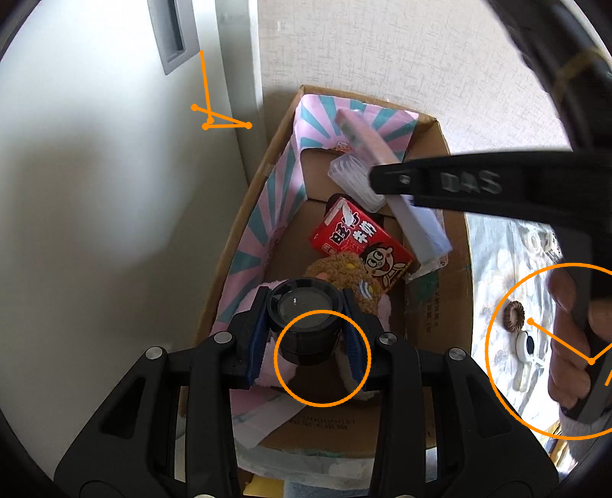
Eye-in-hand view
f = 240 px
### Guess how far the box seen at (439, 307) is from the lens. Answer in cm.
16.4cm

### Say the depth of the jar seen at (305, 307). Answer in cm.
10.6cm

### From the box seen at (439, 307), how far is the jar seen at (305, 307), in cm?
12.5cm

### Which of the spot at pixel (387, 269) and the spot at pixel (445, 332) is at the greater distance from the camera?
the spot at pixel (387, 269)

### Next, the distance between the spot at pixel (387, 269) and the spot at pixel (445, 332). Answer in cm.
7.8cm

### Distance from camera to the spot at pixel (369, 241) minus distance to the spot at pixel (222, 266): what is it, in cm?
5.4cm

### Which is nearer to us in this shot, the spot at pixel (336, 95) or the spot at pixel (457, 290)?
the spot at pixel (457, 290)

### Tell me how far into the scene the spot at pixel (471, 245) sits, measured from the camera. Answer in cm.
26.9cm

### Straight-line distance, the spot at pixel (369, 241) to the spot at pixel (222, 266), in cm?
12.0cm

